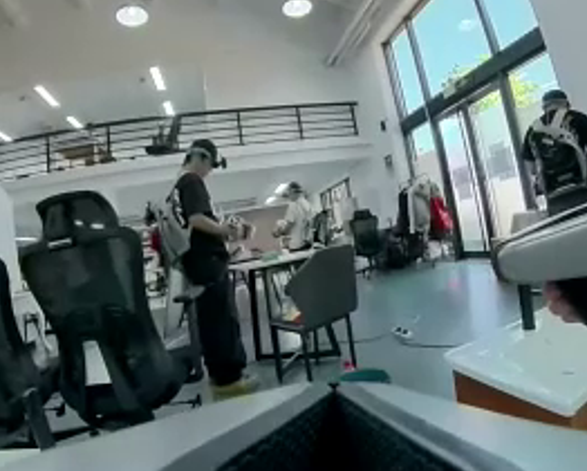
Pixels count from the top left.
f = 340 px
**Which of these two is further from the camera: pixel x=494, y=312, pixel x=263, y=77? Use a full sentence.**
Of pixel x=494, y=312 and pixel x=263, y=77, the one with the larger depth is pixel x=263, y=77.

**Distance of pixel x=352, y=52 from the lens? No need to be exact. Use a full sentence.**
The distance between the camera and pixel x=352, y=52 comes out to 6.1 m.

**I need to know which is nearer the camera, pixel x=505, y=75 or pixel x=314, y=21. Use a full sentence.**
Of pixel x=505, y=75 and pixel x=314, y=21, the one in front from the camera's view is pixel x=505, y=75.

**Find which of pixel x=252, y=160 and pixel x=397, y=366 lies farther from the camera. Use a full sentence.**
Between pixel x=252, y=160 and pixel x=397, y=366, the greater distance from the camera belongs to pixel x=252, y=160.

